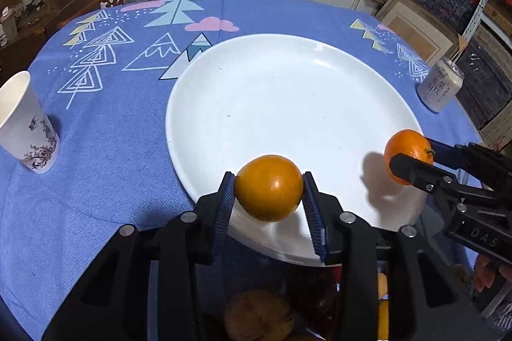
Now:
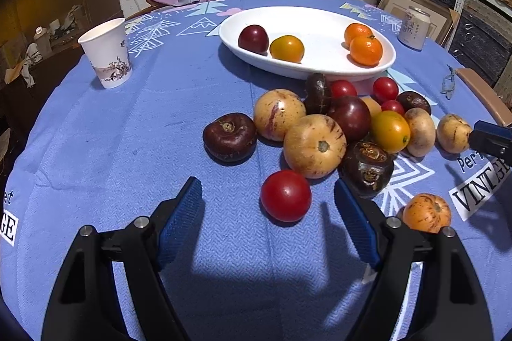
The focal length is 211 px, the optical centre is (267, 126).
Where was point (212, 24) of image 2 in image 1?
[174, 51]
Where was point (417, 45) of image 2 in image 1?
[437, 107]
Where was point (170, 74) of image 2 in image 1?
[102, 177]
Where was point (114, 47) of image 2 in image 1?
[23, 134]
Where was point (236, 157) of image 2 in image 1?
out of view
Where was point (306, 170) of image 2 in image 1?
out of view
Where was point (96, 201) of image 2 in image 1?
out of view
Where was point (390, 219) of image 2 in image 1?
on the gripper
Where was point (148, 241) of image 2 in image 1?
on the gripper
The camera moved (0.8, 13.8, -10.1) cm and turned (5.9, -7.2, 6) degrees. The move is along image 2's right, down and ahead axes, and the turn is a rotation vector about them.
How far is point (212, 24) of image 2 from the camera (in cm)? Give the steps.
Same point in image 1: (174, 51)
Lens distortion: too large to triangulate
Estimated depth ~ 37.7 cm
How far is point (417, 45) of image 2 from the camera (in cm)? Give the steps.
Same point in image 1: (437, 107)
Lens distortion: too large to triangulate
Estimated depth ~ 34.6 cm
